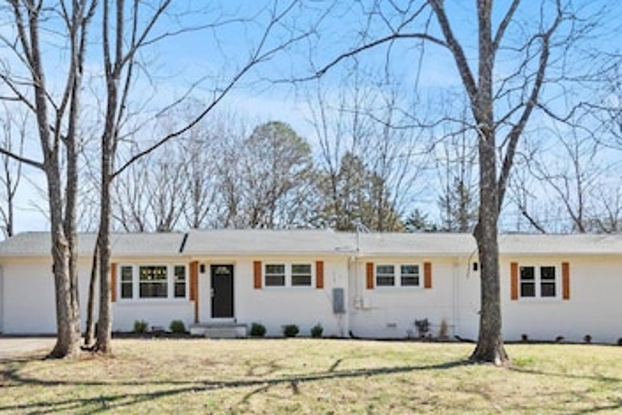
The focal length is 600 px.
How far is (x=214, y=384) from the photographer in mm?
8655

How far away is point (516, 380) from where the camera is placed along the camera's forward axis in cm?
952

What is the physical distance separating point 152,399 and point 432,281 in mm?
12671

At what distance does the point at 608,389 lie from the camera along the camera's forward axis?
896 centimetres

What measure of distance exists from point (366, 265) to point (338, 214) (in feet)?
39.3

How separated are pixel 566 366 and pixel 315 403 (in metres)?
5.83

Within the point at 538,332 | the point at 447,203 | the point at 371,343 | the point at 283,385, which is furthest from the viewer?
the point at 447,203

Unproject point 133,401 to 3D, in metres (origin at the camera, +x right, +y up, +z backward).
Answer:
(-2.27, -2.49, -7.35)

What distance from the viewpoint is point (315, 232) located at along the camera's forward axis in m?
21.7

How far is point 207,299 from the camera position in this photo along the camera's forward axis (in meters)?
18.2

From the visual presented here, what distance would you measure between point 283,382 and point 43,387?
349cm

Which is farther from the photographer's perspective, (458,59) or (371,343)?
(371,343)

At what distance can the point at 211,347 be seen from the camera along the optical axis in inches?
538

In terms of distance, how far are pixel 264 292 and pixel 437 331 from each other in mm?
5361

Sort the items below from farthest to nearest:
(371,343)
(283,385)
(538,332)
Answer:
(538,332), (371,343), (283,385)

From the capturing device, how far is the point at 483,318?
11.7 meters

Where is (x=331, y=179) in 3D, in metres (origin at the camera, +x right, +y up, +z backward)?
(0.95, 1.35, -30.83)

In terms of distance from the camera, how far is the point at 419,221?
31.5 m

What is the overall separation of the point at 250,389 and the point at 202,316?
1016 centimetres

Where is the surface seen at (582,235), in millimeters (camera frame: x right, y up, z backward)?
(9294, -1056, -21817)

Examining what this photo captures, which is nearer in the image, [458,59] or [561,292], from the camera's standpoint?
[458,59]

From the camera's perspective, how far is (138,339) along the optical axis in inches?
615

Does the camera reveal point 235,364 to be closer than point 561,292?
Yes
